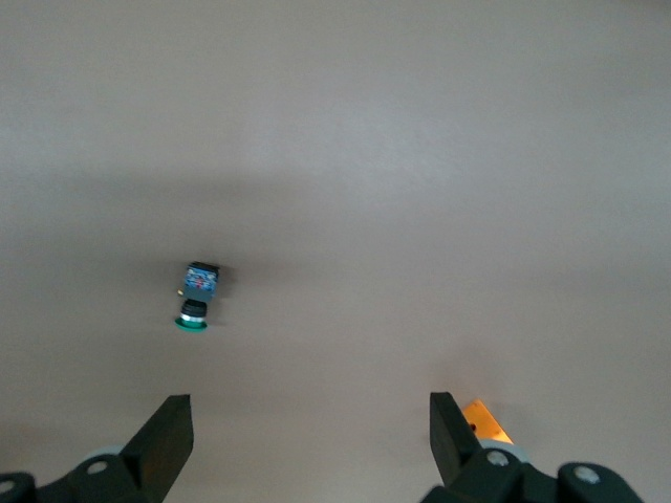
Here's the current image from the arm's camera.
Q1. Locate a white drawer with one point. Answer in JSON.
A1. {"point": null}

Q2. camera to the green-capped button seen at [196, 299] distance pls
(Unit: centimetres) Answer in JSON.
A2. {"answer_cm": 47.5}

